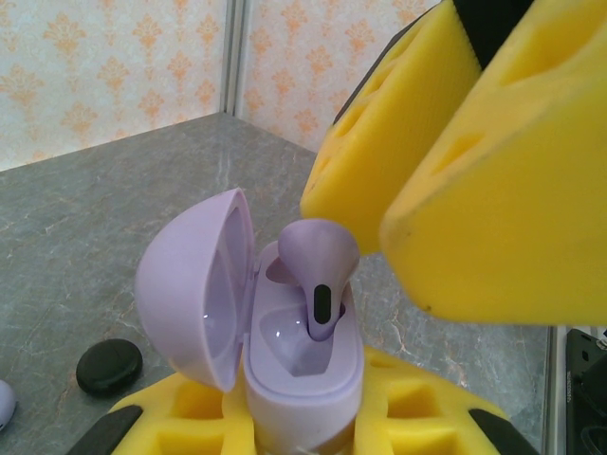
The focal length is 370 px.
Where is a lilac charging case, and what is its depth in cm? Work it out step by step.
Pixel: (308, 392)
Opposite edges: (157, 236), (357, 411)
Span in pixels = sqrt((357 - 157)^2 + (411 - 236)^2) = 266 px
Physical span ≈ 4.3 cm
Distance from the camera = focal length * physical span / span in pixels = 370 * 4.3 / 266 = 6.0 cm
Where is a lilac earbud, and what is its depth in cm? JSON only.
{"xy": [319, 251], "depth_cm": 6.9}
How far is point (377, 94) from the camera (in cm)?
8.2
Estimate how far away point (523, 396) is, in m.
0.376
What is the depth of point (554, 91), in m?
0.035
